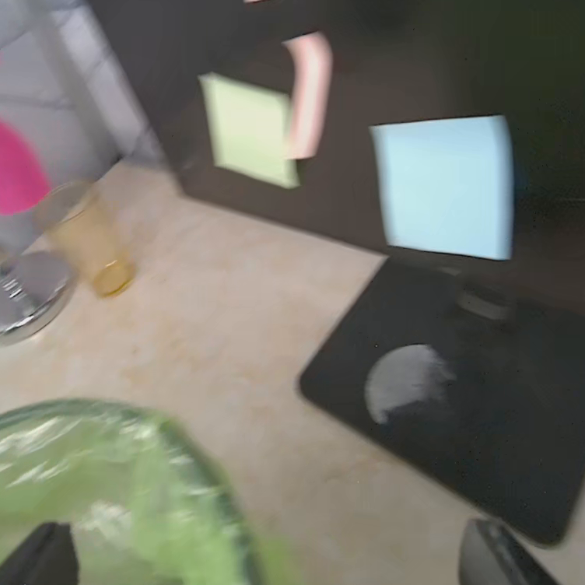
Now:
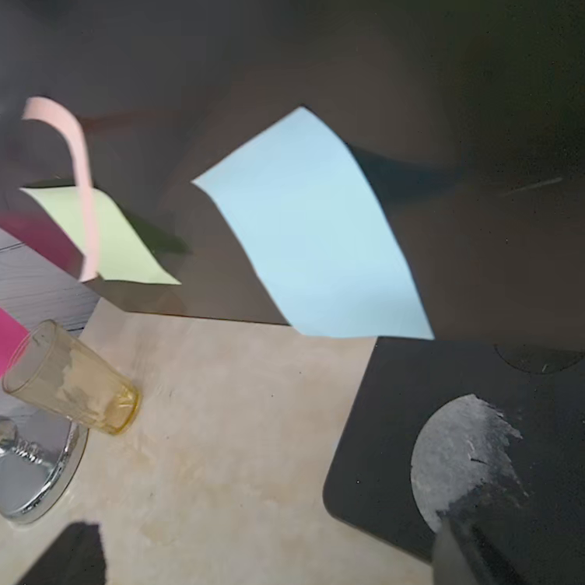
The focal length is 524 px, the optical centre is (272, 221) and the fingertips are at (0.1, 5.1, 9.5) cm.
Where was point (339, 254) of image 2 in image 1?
[458, 197]
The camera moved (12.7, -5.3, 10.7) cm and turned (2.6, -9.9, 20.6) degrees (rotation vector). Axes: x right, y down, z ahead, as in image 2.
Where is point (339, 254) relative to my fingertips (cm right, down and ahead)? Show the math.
Same point in image 1: (458, 197)
Lens distortion: small
Without the rotation = (458, 197) rotated by (-2.6, 9.9, -20.6) degrees = (546, 134)
Disparity in x = 546 - 339 = 207 px
Pixels from centre = 546 - 272 = 274 px
Depth = (focal length × move right - pixels from centre × move ahead) / disparity = (524 × 12.7 - 274 × 10.7) / 207 = (6654.8 - 2931.8) / 207 = 3723 / 207 = 18.0 cm
Right of the camera = (x - centre x) × depth / focal length = (339 - 272) × 18.0 / 524 = 2.3 cm
Down from the camera = (y - centre y) × depth / focal length = (254 - 221) × 18.0 / 524 = 1.1 cm
Offset = (right, down, depth) - fingertips = (2.3, 1.1, 18.0) - (0.1, 5.1, 9.5) = (2.2, -4.0, 8.5) cm
Between the fingers? no
